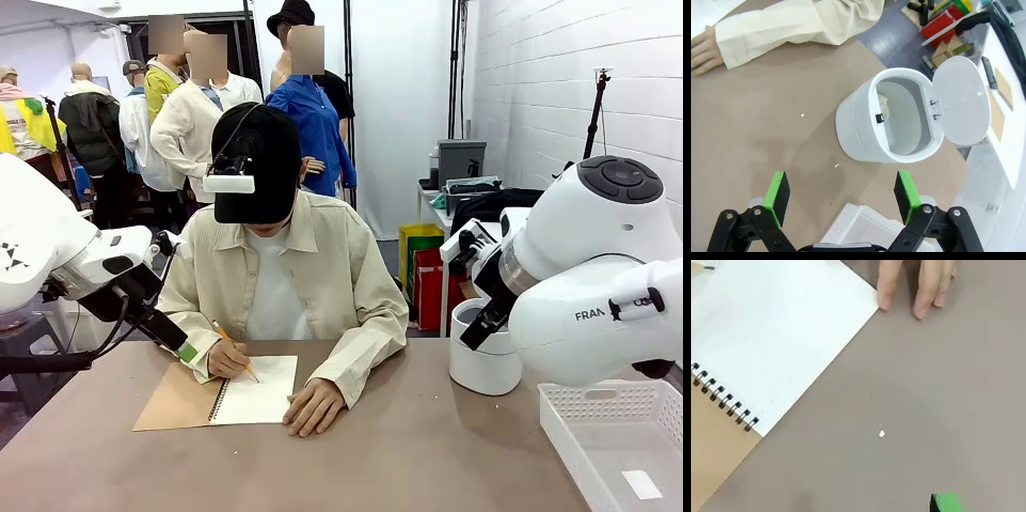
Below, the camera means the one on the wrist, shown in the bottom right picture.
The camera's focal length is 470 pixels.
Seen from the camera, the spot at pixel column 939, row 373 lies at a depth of 35.9cm.
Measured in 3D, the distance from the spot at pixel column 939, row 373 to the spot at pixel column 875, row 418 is 6.2cm.
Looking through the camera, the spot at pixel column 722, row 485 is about 31.8cm away.
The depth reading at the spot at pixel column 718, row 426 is 32.1cm.
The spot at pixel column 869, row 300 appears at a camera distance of 35.3cm.
